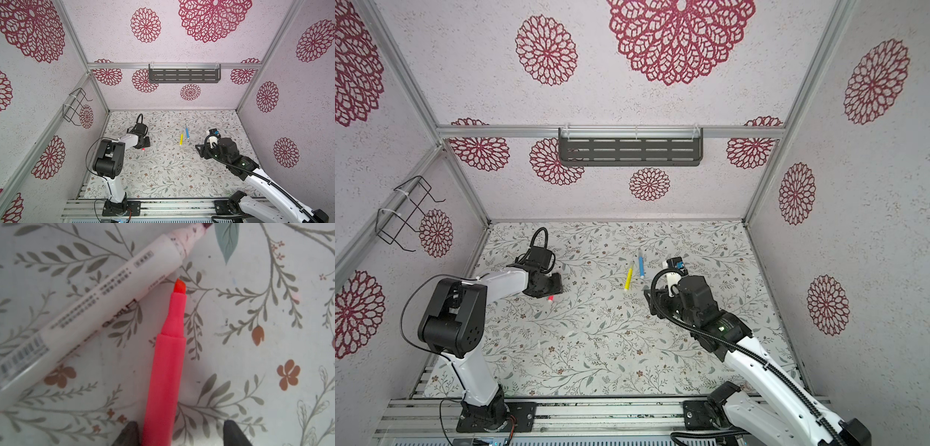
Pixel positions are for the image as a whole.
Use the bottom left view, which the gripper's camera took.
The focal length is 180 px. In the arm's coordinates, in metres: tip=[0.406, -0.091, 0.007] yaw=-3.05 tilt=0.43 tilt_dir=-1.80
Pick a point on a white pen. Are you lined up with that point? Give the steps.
White pen: at (85, 318)
Where the gripper would land: (180, 423)
Error right in the image ≈ -0.042 m
Error up in the image ≈ 0.055 m
Image right, in the arm's axes = (cos(yaw), sin(yaw)) = (cos(-3.05), sin(-3.05)) = (-0.996, -0.091)
Image up, in the arm's axes = (-sin(yaw), cos(yaw)) = (0.091, -0.996)
Move = error right × image right + error up × image up = -0.042 × (-0.996, -0.091) + 0.055 × (0.091, -0.996) = (0.047, -0.051) m
Target = tip + move = (0.406, -0.091) + (0.047, -0.051) = (0.453, -0.142) m
Length of the move = √(0.047² + (-0.051)²) = 0.069 m
Lined up (within 0.02 m)? 0.069 ≥ 0.02, so no
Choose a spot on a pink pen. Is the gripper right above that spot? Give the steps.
Pink pen: at (167, 380)
Where the gripper would land: (180, 423)
Error right in the image ≈ -0.008 m
Error up in the image ≈ 0.028 m
Image right, in the arm's axes = (cos(yaw), sin(yaw)) = (cos(-3.05), sin(-3.05)) = (-0.996, -0.091)
Image up, in the arm's axes = (-sin(yaw), cos(yaw)) = (0.091, -0.996)
Move = error right × image right + error up × image up = -0.008 × (-0.996, -0.091) + 0.028 × (0.091, -0.996) = (0.011, -0.027) m
Target = tip + move = (0.406, -0.091) + (0.011, -0.027) = (0.417, -0.118) m
Length of the move = √(0.011² + (-0.027)²) = 0.029 m
Lined up (within 0.02 m)? 0.029 ≥ 0.02, so no
